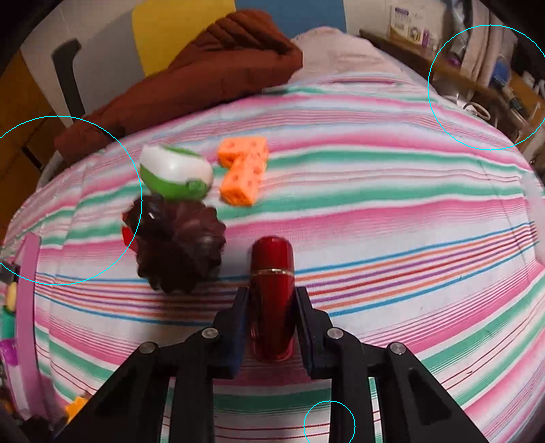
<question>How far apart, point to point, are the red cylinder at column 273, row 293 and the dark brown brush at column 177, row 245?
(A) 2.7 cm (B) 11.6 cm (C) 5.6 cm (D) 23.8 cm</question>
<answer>(C) 5.6 cm</answer>
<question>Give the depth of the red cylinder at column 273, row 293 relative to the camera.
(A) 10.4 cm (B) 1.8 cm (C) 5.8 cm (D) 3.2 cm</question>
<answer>(A) 10.4 cm</answer>
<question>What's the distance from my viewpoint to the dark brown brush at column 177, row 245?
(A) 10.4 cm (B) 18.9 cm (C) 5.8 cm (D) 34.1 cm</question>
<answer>(A) 10.4 cm</answer>
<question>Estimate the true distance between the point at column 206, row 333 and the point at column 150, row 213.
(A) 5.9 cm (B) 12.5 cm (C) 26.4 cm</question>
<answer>(A) 5.9 cm</answer>
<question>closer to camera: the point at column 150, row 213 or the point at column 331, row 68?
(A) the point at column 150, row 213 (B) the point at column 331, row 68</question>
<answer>(A) the point at column 150, row 213</answer>
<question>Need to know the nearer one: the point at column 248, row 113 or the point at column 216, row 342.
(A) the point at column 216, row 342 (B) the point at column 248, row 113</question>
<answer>(A) the point at column 216, row 342</answer>
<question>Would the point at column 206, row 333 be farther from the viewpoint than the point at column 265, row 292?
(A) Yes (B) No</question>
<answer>(B) No</answer>
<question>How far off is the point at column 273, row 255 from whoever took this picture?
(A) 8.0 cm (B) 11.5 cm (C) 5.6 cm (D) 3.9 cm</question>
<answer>(B) 11.5 cm</answer>
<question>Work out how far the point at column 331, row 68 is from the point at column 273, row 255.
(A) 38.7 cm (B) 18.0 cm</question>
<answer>(A) 38.7 cm</answer>
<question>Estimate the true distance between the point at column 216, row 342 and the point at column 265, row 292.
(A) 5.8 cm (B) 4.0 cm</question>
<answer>(B) 4.0 cm</answer>
